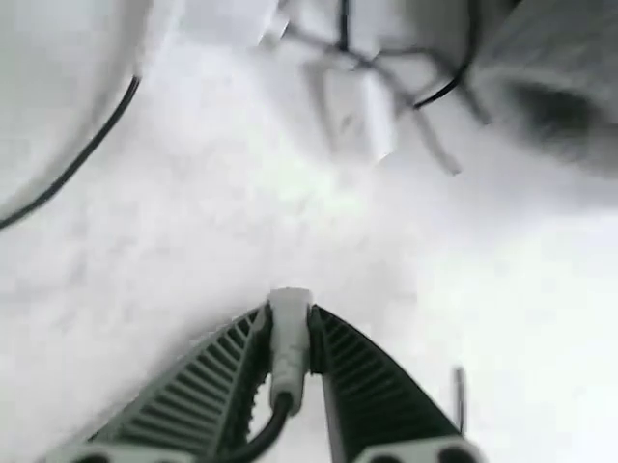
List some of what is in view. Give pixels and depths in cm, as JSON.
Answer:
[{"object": "white plug", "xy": [288, 352], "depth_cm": 11.5}]

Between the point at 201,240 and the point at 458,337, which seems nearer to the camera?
the point at 201,240

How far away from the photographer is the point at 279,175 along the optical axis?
0.245 meters

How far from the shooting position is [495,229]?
13.91 inches

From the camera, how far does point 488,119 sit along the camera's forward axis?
0.336 metres

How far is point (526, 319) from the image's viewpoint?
37.5 cm

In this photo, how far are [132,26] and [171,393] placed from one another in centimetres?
18.0

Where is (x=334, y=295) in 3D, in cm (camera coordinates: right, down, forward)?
(1.6, 3.8, 26.7)

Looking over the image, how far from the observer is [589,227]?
43.2 cm

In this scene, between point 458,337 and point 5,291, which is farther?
point 458,337

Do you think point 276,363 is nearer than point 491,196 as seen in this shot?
Yes

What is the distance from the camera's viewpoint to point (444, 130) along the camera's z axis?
1.055 ft

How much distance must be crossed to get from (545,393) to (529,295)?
93 millimetres

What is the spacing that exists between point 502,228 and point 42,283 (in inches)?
12.71

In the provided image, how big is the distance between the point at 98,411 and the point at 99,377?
0.015 m

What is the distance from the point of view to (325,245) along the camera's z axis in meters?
0.263

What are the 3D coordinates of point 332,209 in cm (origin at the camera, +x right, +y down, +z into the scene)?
(1.4, -1.4, 26.5)

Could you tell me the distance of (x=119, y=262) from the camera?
0.201 metres
